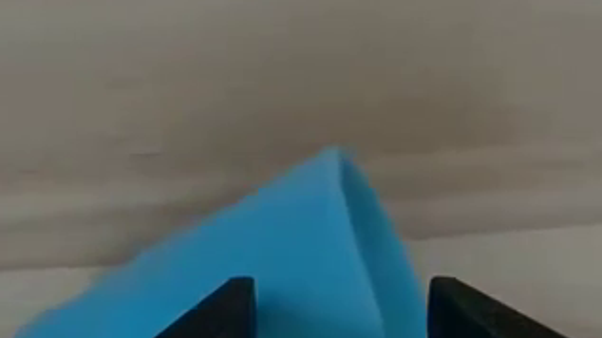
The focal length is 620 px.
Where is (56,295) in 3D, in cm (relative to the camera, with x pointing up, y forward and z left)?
(-4.0, 19.1, 7.8)

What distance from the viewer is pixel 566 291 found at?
0.610ft

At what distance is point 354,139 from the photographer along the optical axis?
0.589 ft

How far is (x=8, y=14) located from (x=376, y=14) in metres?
0.104

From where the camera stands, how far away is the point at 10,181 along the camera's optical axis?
0.185 metres

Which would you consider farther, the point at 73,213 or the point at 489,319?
the point at 73,213

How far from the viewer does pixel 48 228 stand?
187 mm

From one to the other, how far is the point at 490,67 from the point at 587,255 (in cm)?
6.4

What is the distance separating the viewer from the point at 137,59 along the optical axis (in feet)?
0.581

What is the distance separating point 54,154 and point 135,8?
5.0 cm

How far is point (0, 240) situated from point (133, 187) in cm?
4.6

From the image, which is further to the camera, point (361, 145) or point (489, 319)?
point (361, 145)

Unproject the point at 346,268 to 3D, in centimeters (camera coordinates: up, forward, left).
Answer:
(-1.9, 11.5, -0.8)

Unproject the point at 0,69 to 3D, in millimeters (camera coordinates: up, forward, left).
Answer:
(29, 179, 87)

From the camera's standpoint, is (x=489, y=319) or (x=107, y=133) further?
(x=107, y=133)

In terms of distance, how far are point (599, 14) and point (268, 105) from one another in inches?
3.72

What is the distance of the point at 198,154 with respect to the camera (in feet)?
0.596

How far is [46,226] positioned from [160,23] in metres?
0.071

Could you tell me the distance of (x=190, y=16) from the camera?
0.573 feet

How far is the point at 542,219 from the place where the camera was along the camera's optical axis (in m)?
0.182

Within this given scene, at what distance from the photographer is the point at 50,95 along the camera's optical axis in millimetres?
180
